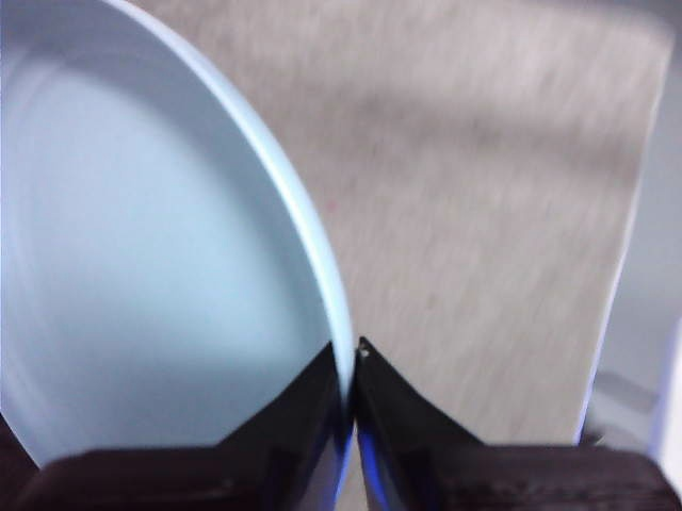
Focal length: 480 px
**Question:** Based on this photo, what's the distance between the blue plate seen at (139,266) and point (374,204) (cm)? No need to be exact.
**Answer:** 31

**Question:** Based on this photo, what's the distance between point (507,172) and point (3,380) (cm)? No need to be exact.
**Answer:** 42

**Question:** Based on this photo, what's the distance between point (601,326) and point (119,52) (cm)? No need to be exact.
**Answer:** 36

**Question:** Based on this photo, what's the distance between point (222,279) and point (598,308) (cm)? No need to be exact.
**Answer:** 33

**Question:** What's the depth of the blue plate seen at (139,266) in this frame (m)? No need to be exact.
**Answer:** 0.16

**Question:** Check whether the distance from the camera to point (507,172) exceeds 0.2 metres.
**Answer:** Yes.

